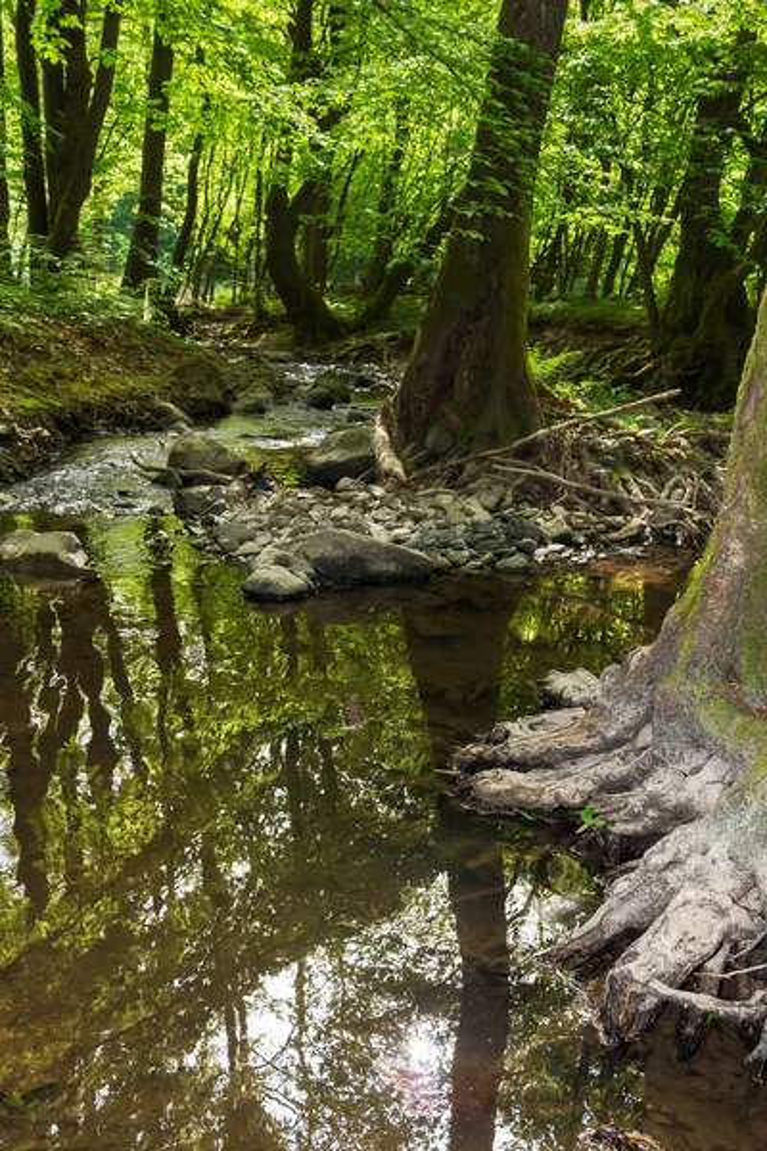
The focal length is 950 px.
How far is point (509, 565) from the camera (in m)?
9.047
